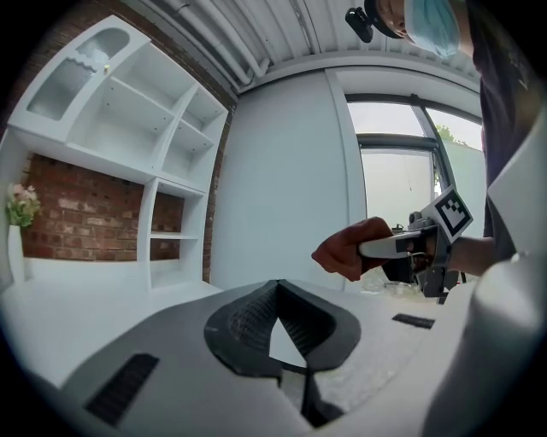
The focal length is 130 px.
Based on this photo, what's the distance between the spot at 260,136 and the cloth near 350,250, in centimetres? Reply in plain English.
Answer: The spot at 260,136 and the cloth near 350,250 sit about 116.8 centimetres from each other.
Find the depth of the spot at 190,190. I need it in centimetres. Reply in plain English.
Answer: The camera is separated from the spot at 190,190 by 60.1 centimetres.
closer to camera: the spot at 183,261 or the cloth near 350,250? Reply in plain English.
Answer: From the camera's viewpoint, the closer of the spot at 183,261 and the cloth near 350,250 is the cloth near 350,250.
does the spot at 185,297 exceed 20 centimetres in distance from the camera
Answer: Yep
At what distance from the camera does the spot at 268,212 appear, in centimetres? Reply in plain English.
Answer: From where the picture was taken, the spot at 268,212 is about 89.1 centimetres away.
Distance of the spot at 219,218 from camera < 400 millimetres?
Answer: Nope
